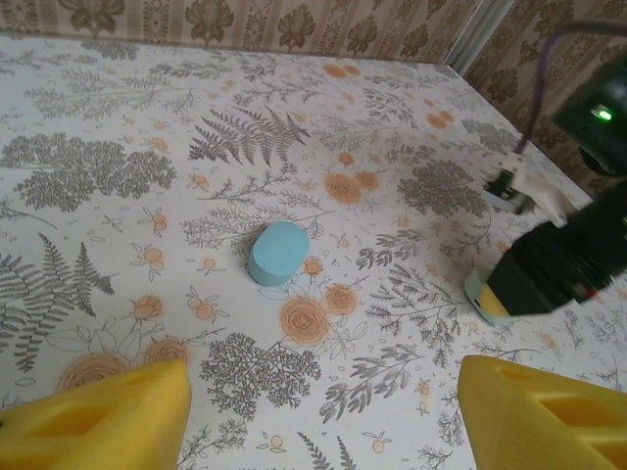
- the charging case located at (279, 254) to the spot at (260, 141) straight line: 0.172 m
- the charging case located at (279, 254) camera depth: 0.307 m
- closer to camera (the spot at (131, 161) vs the spot at (601, 178)): the spot at (131, 161)
- the spot at (203, 39) camera depth: 0.535 m
- farther item, the spot at (66, 386) vs the spot at (260, 141): the spot at (260, 141)
- shallower of the spot at (146, 280) and the spot at (194, 128): the spot at (146, 280)
- the spot at (601, 178)–the spot at (203, 39) distance: 0.711 m
